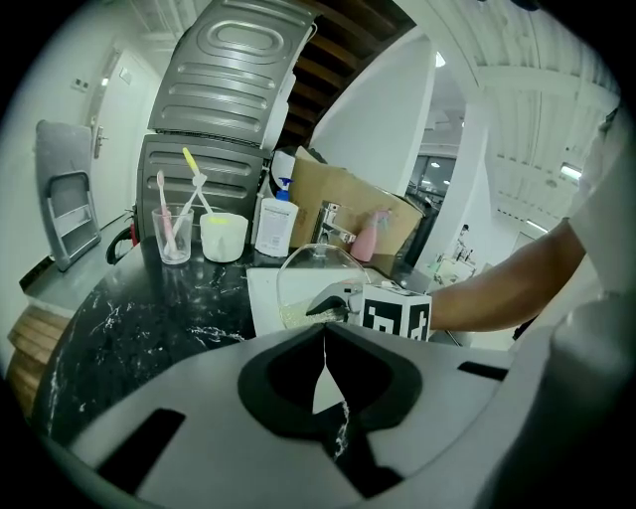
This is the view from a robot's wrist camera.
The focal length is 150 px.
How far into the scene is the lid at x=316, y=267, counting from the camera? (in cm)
43 centimetres

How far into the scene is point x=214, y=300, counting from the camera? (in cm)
20 centimetres

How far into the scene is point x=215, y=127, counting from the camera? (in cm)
39 centimetres

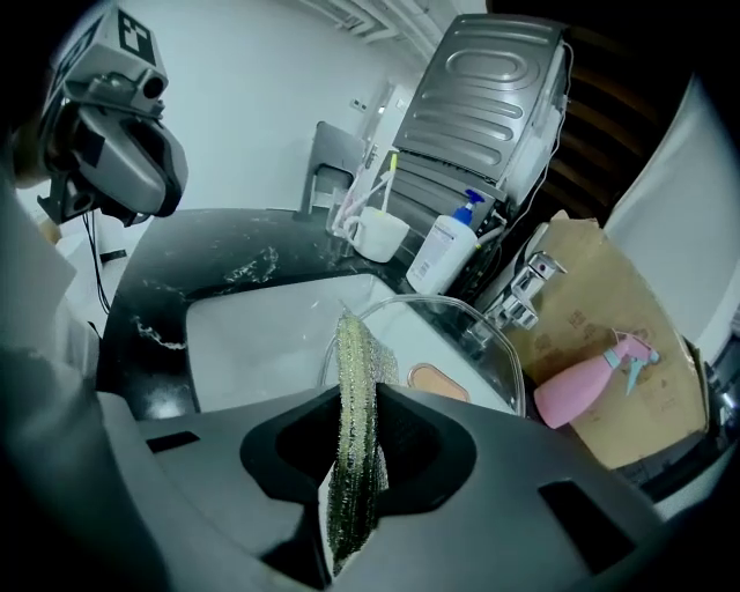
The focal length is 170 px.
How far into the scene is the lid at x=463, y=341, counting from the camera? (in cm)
28 centimetres

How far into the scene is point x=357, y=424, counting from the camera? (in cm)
8 centimetres

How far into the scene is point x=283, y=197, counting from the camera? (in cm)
166 centimetres

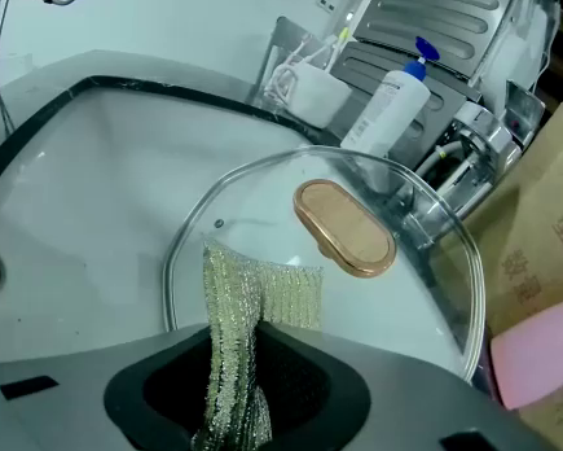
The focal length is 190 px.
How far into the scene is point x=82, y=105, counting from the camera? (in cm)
12 centimetres

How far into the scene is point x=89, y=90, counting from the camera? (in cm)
12 centimetres

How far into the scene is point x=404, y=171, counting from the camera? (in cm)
22 centimetres

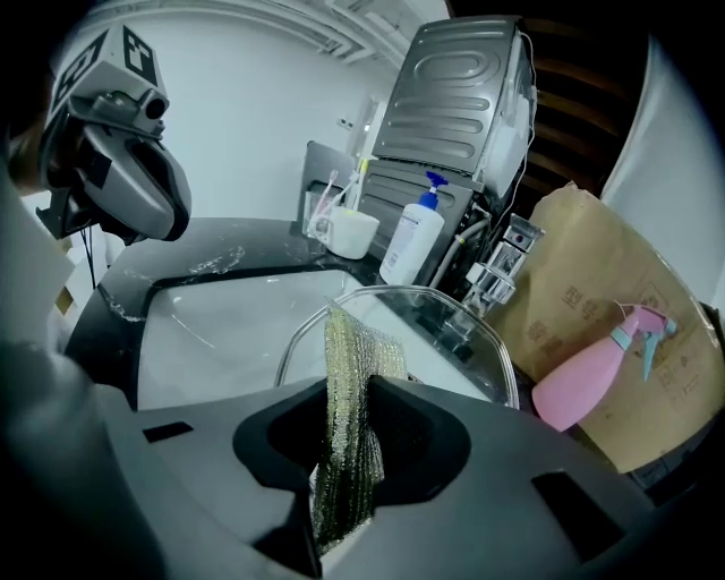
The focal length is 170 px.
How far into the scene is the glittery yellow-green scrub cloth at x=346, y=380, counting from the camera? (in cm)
9 centimetres

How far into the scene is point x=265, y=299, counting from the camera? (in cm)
24 centimetres

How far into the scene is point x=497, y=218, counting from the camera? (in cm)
62 centimetres

